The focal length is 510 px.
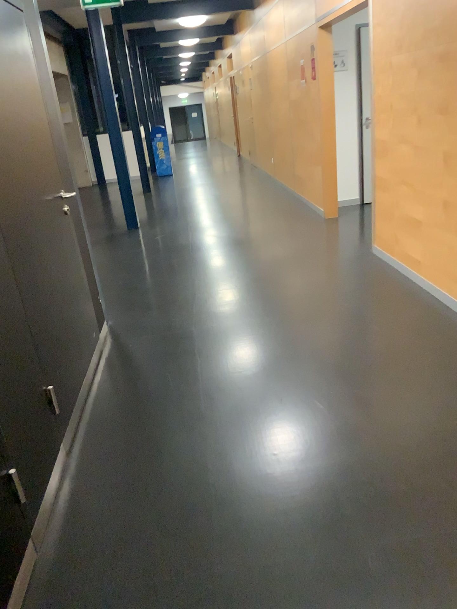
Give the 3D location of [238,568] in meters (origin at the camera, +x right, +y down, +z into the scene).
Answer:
(0.03, 0.86, 1.61)

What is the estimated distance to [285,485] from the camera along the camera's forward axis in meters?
1.93

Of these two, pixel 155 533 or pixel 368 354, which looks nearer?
pixel 155 533

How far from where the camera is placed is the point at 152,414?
2.50 m

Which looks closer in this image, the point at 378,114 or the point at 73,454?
the point at 73,454

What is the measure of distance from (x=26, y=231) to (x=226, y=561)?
147 centimetres

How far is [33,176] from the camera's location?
222cm

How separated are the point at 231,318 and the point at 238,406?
3.52ft

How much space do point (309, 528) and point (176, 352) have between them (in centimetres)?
155

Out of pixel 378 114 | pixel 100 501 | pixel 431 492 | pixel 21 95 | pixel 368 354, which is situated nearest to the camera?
pixel 431 492

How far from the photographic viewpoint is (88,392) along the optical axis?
2.73 meters

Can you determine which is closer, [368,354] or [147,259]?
[368,354]

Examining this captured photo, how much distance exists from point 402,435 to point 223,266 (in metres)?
2.69

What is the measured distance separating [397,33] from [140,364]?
2821 mm

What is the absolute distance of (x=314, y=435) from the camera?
220 cm

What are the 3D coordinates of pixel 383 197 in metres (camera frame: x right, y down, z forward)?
(1.28, -0.82, 4.15)

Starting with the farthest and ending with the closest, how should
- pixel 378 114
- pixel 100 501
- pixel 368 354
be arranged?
pixel 378 114
pixel 368 354
pixel 100 501

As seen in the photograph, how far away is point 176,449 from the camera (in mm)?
2213

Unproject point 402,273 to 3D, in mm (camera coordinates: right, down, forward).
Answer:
(1353, -188, 3916)

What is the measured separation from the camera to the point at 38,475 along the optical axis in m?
1.85

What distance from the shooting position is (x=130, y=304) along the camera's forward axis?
155 inches

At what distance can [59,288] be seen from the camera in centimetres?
248

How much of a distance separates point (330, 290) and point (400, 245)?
2.26ft
